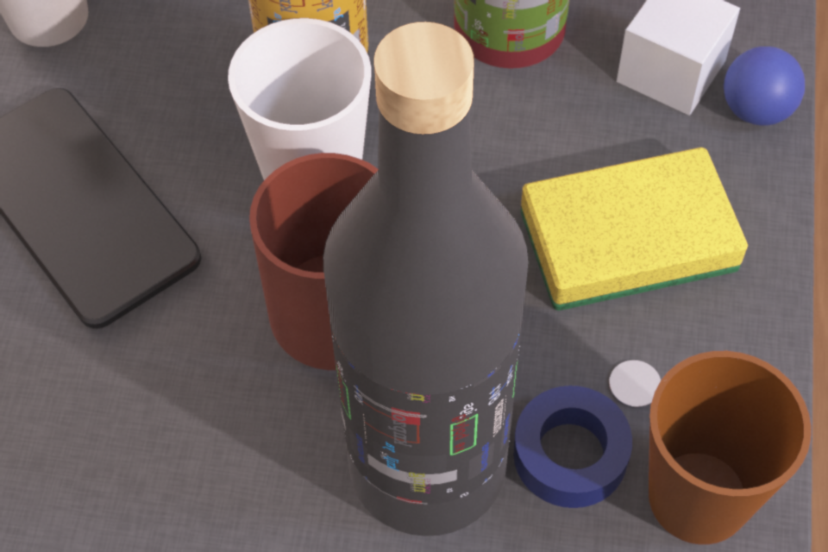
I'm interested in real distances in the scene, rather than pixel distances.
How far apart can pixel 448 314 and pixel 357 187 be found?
0.198 metres

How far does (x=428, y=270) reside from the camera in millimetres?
490

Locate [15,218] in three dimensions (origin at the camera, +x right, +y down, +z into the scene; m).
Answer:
(-0.211, -0.030, 0.754)

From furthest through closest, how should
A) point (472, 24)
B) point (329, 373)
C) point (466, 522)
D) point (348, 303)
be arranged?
point (472, 24) > point (329, 373) > point (466, 522) > point (348, 303)

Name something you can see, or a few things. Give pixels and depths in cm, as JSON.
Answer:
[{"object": "phone", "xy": [86, 211], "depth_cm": 75.6}]

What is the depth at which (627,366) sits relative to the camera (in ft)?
2.335

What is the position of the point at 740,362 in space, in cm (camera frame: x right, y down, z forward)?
(14.3, 3.8, 62.3)

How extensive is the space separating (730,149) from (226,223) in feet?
0.910

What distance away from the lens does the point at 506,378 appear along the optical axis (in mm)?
567

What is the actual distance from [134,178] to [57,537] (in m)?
0.201

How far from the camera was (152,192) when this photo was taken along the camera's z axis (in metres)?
0.763

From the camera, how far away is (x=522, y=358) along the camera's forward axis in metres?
0.717

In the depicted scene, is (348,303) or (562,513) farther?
(562,513)

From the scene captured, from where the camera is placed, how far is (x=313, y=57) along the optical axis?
2.369 feet

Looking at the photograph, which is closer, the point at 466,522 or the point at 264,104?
the point at 466,522

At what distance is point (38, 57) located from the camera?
821mm

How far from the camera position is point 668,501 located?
2.081 ft

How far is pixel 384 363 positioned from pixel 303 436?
7.15 inches
